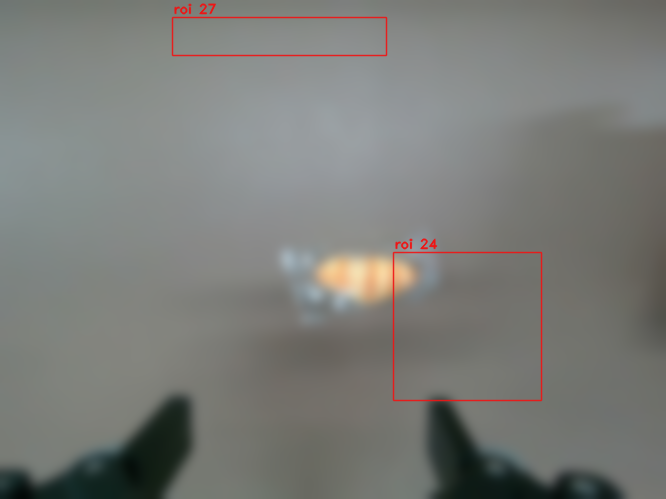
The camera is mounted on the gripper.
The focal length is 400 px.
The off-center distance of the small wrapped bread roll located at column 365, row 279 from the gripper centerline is 2.1 in right.
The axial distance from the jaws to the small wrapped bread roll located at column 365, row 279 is 14.5 in.
